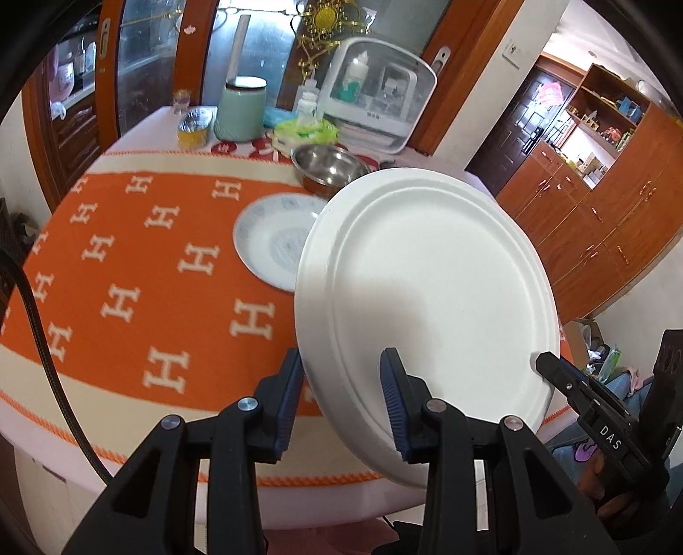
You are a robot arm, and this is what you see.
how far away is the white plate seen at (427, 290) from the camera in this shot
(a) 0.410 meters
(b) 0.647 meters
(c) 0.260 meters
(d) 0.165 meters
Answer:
d
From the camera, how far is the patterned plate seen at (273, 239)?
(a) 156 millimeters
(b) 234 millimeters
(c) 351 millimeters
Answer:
c
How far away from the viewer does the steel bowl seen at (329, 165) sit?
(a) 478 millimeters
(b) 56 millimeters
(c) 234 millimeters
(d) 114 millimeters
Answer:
a
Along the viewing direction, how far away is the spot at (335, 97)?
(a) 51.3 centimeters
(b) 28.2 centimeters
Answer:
a
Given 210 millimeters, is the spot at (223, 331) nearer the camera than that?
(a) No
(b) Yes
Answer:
a
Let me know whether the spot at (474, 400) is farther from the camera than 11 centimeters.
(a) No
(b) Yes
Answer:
b
